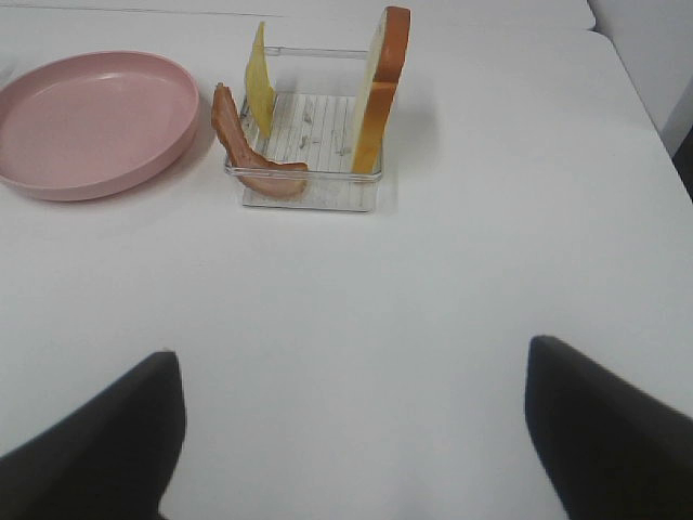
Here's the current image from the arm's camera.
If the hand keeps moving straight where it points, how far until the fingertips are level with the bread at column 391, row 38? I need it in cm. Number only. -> 35.2
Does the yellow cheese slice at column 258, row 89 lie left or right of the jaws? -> left
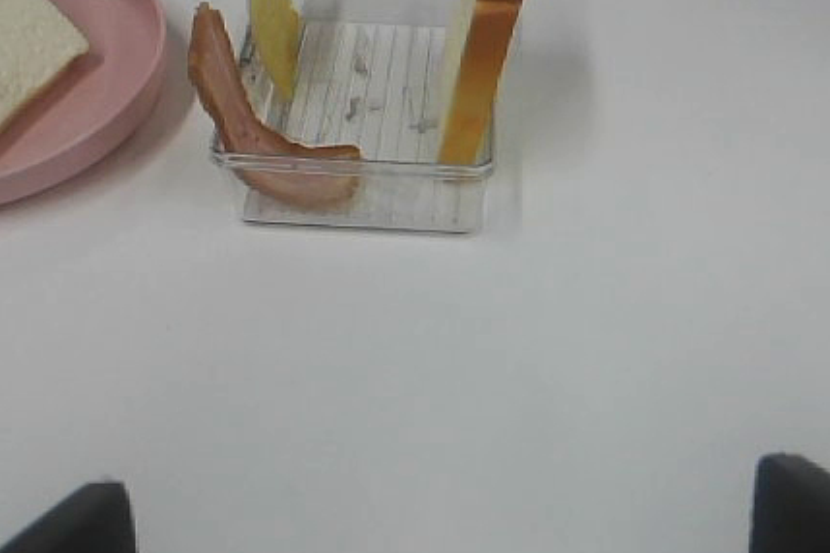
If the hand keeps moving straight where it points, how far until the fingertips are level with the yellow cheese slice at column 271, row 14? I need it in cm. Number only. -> 44.1
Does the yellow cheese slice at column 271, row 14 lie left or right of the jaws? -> left
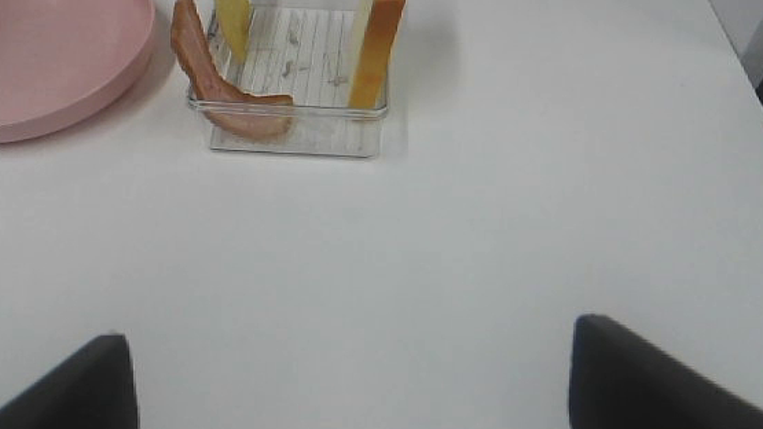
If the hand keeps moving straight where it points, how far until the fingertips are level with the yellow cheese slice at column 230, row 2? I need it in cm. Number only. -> 44.2
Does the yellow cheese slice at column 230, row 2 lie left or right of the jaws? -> left
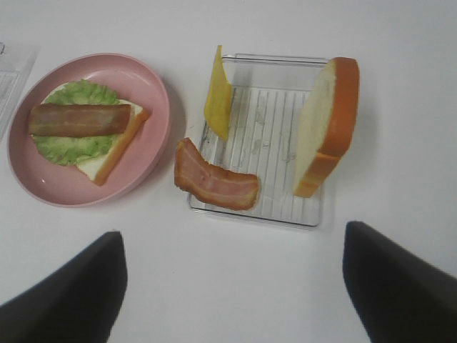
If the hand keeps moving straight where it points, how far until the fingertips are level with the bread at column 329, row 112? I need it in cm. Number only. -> 18.3
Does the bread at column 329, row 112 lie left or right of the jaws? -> right
